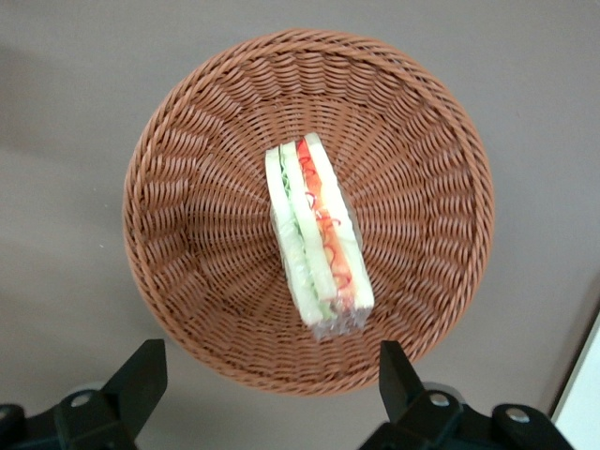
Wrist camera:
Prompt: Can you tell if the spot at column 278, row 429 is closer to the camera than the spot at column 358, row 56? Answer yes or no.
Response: no

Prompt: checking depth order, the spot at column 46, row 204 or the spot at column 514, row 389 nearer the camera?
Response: the spot at column 46, row 204

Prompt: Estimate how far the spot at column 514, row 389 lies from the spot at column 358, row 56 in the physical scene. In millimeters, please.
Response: 367 millimeters

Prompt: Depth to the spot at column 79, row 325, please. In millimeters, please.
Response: 350 millimeters

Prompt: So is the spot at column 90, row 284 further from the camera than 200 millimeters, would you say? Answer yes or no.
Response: yes

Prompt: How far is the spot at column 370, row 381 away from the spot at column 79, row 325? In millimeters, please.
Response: 280 millimeters

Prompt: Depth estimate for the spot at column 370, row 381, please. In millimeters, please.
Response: 310 millimeters

